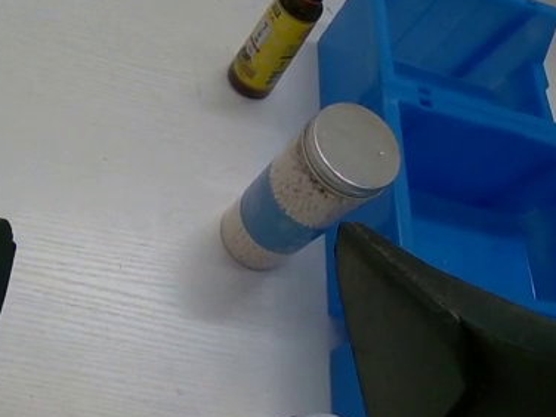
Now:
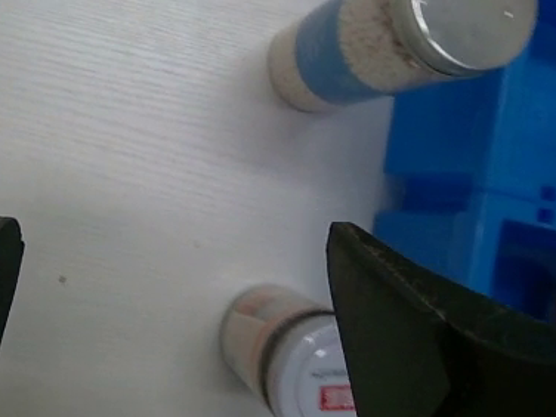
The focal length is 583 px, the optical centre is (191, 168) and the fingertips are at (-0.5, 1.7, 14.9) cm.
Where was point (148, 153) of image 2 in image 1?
[131, 311]
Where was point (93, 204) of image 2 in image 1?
[85, 359]
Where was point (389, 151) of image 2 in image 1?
[329, 296]
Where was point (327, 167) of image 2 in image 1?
[282, 315]
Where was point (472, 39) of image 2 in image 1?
[361, 169]
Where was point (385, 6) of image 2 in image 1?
[300, 159]
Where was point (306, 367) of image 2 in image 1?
out of view
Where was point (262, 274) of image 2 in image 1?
[240, 415]
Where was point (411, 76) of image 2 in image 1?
[329, 205]
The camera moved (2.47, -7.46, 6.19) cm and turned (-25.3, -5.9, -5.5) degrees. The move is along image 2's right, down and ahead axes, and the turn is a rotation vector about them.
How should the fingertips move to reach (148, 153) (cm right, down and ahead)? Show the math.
Match in image 1: (131, 311)
Lens distortion: small
With the camera's turn undone = (131, 311) rotated by (25.3, 5.9, 5.5) degrees = (192, 46)
Parallax in y = 46 - 153 = -107 px
Pixels from centre = 46 - 168 = -122 px
Depth = (focal length * move down - pixels from centre * move ahead) / parallax = (583 * (-7.46) - (-122) * 6.19) / (-107) = (-4349.18 - (-755.18)) / (-107) = -3594 / (-107) = 33.6 cm
Right of the camera = (x - centre x) * depth / focal length = (148 - 191) * 33.6 / 583 = -2.5 cm
Down from the camera = (y - centre y) * depth / focal length = (153 - 168) * 33.6 / 583 = -0.9 cm
Offset = (right, down, depth) - fingertips = (-2.5, -0.9, 33.6) - (-0.5, 1.7, 14.9) = (-2.0, -2.6, 18.7) cm
Between the fingers? no
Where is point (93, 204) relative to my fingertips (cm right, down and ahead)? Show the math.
Match in image 1: (85, 359)
Lens distortion: small
With the camera's turn undone = (85, 359) rotated by (25.3, 5.9, 5.5) degrees = (145, 87)
Parallax in y = 87 - 204 = -117 px
Pixels from centre = 87 - 168 = -81 px
Depth = (focal length * move down - pixels from centre * move ahead) / parallax = (583 * (-7.46) - (-81) * 6.19) / (-117) = (-4349.18 - (-501.39)) / (-117) = -3847.79 / (-117) = 32.9 cm
Right of the camera = (x - centre x) * depth / focal length = (93 - 191) * 32.9 / 583 = -5.5 cm
Down from the camera = (y - centre y) * depth / focal length = (204 - 168) * 32.9 / 583 = 2.0 cm
Offset = (right, down, depth) - fingertips = (-5.5, 2.0, 32.9) - (-0.5, 1.7, 14.9) = (-5.0, 0.3, 18.0) cm
Between the fingers? no
